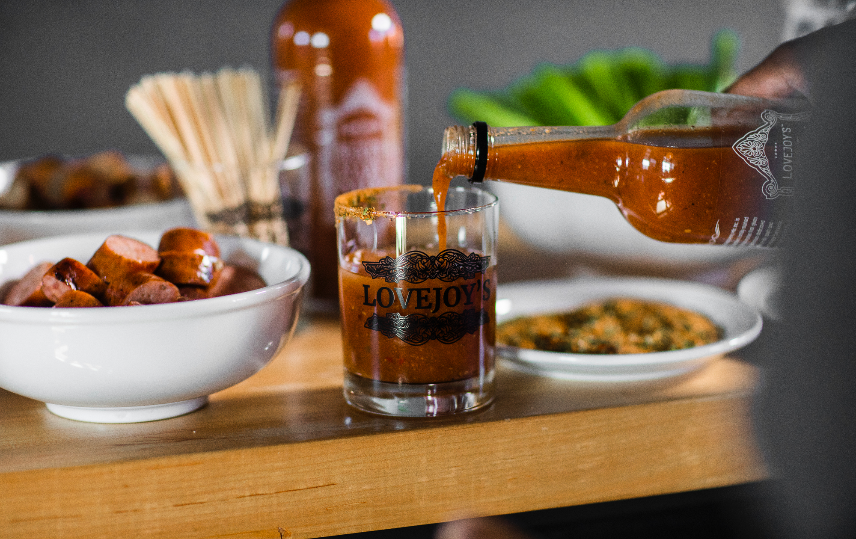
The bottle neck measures 2.7 cm across.
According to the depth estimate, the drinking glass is 55.8 cm from the camera.
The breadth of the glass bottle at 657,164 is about 7.3 cm.
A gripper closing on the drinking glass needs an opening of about 7.8 cm.
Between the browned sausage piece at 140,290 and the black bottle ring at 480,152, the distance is 17.9 cm.
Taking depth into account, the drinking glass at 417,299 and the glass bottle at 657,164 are 13.7 cm apart.
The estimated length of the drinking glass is 11.6 cm.
